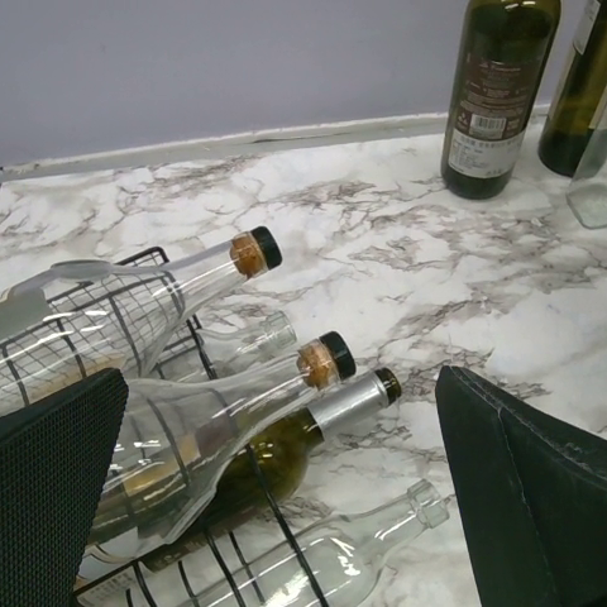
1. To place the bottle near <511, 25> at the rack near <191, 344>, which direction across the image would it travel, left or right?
left
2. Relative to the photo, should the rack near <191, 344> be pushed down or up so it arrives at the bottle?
up
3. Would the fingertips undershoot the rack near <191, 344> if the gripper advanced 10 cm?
yes
